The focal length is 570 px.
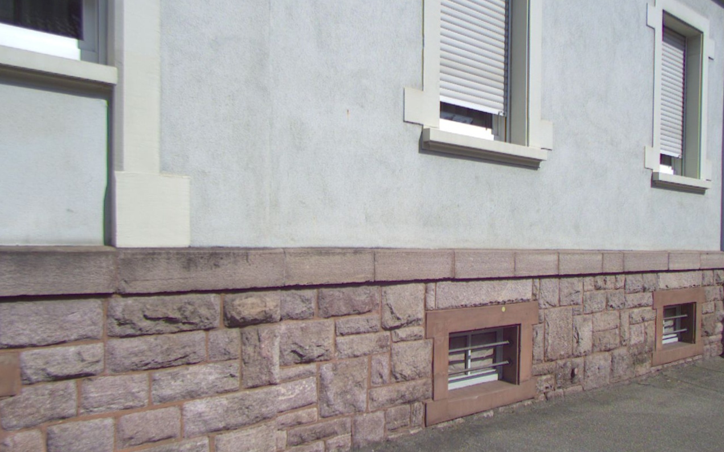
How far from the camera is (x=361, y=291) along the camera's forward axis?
3620mm

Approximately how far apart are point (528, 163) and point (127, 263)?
327 centimetres

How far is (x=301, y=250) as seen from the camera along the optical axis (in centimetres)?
336

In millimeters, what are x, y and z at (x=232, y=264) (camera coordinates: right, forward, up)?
(-685, 3055, -201)

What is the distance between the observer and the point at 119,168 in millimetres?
2852

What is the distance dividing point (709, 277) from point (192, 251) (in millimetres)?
6349

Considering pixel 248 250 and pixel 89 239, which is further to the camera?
pixel 248 250

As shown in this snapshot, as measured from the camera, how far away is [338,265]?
11.5 feet

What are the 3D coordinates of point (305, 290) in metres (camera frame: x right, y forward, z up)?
(-0.33, 3.39, -0.37)

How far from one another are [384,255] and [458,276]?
738mm

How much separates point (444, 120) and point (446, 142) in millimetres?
500

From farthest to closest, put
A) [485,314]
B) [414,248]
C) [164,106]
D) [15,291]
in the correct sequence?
[485,314] → [414,248] → [164,106] → [15,291]

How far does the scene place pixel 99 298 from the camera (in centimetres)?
270

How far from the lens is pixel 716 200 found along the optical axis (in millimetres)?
6937

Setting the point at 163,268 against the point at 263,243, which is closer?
the point at 163,268

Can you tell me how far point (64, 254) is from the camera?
260 cm

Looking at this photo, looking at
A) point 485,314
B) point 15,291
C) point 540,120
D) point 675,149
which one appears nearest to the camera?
point 15,291

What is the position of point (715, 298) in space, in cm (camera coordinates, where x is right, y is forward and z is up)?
(439, 676, -87)

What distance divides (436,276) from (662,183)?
3569mm

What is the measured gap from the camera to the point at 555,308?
15.9 ft

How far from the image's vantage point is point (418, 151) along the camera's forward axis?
4017mm

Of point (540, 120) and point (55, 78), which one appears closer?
point (55, 78)

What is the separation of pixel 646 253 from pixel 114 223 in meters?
5.08
